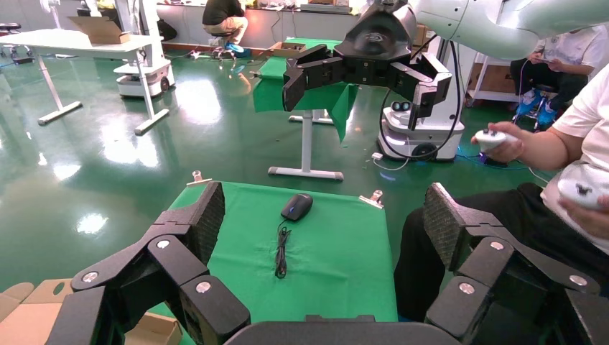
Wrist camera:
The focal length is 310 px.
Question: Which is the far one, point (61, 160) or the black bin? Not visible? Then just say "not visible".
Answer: not visible

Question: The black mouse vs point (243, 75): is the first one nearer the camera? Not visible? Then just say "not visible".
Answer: yes

